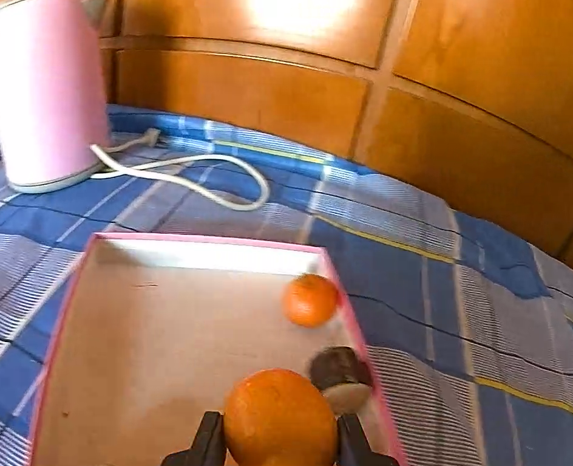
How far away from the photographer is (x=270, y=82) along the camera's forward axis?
1.605 feet

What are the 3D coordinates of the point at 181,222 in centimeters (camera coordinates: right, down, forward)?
(-10.2, -1.3, 35.7)

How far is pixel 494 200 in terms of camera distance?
1.665ft

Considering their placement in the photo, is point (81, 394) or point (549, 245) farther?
point (549, 245)

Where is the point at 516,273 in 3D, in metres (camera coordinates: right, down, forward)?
(0.292, 0.035, 0.410)

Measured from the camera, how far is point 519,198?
49.5 cm

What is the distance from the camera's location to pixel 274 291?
0.290 m

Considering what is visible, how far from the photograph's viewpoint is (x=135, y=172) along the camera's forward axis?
336mm

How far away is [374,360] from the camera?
25.7cm

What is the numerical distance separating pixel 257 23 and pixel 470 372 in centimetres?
47.6

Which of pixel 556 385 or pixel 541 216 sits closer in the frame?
pixel 556 385

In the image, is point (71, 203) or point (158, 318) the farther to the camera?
point (71, 203)

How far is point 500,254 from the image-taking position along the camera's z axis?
1.434ft

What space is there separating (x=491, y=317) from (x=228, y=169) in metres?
0.346

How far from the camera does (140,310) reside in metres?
0.246

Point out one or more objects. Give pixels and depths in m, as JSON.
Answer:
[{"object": "kettle", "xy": [48, 90], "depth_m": 0.325}, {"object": "tray", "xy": [64, 327], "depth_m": 0.190}, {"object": "cloth-covered desk", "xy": [464, 290], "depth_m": 0.365}]

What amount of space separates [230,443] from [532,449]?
26.2 cm

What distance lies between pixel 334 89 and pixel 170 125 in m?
0.234
